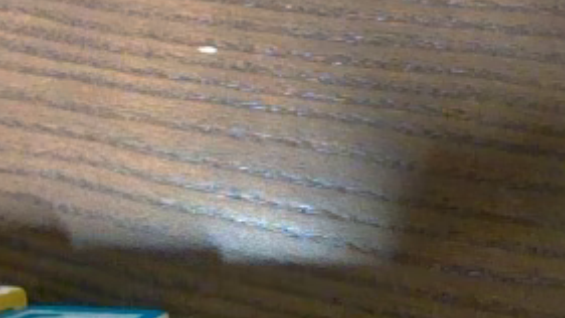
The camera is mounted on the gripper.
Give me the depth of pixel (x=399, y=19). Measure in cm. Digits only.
11.2
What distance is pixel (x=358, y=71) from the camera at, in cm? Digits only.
11.4
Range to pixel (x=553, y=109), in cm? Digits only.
10.4
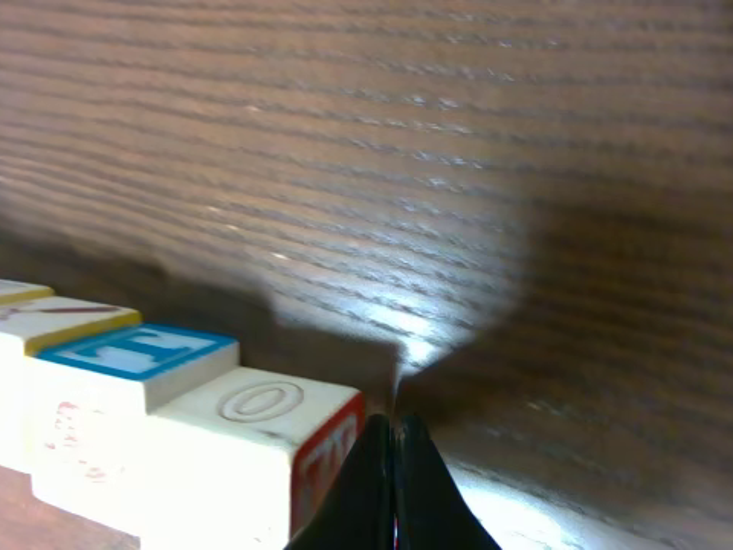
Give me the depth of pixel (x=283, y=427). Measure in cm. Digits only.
8.7
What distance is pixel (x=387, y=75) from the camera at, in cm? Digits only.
9.5
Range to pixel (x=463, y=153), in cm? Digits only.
9.1
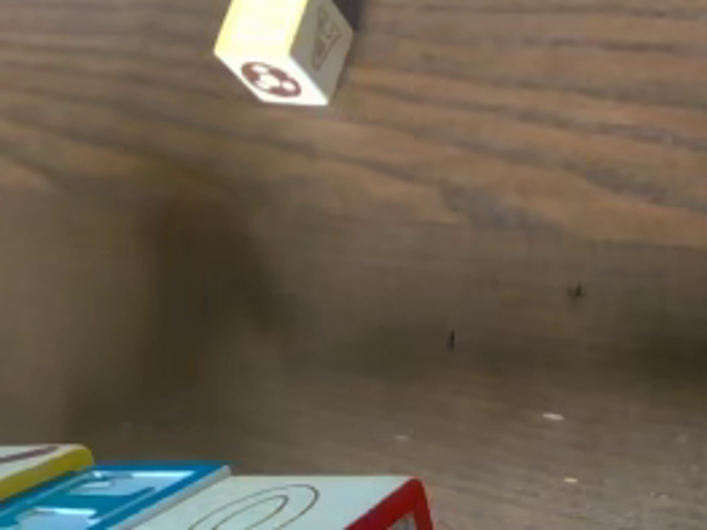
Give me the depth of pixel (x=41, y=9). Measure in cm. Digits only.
41.6
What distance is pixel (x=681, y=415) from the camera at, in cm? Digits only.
21.9
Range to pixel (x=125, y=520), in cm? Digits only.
10.8
